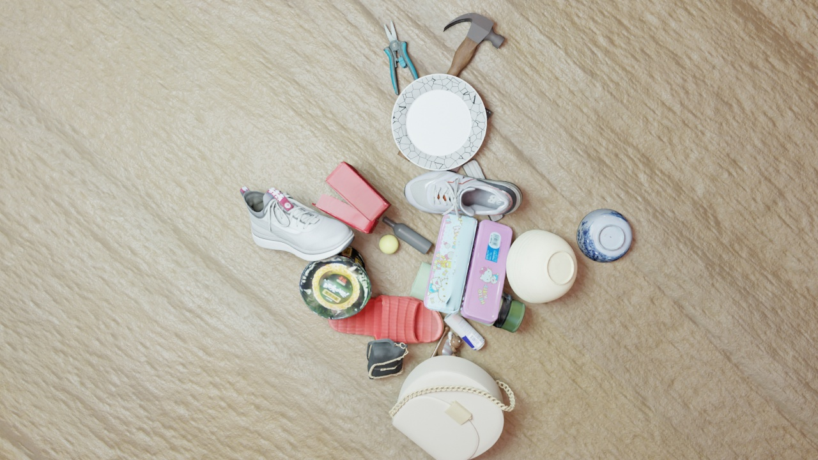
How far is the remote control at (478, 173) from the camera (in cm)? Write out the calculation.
Edge pixels: (468, 161), (499, 219)
Physical span across the line of sight ~ 13.7 cm
Span in pixels = sqrt((499 - 468)**2 + (219 - 161)**2) = 66 px
Focal length ~ 590 px
Depth = focal length * physical span / span in pixels = 590 * 13.7 / 66 = 122.5 cm
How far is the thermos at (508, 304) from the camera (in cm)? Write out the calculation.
Edge pixels: (415, 278), (523, 317)
Physical span across the line of sight ~ 23.5 cm
Span in pixels = sqrt((523 - 415)**2 + (317 - 278)**2) = 115 px
Depth = focal length * physical span / span in pixels = 590 * 23.5 / 115 = 120.6 cm
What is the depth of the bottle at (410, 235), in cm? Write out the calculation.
Edge pixels: (382, 218), (430, 249)
Physical span across the line of sight ~ 11.8 cm
Span in pixels = sqrt((430 - 382)**2 + (249 - 218)**2) = 57 px
Depth = focal length * physical span / span in pixels = 590 * 11.8 / 57 = 122.1 cm
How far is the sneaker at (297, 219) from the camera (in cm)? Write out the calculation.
Edge pixels: (240, 190), (350, 244)
Physical span across the line of sight ~ 23.6 cm
Span in pixels = sqrt((350 - 240)**2 + (244 - 190)**2) = 123 px
Depth = focal length * physical span / span in pixels = 590 * 23.6 / 123 = 113.2 cm
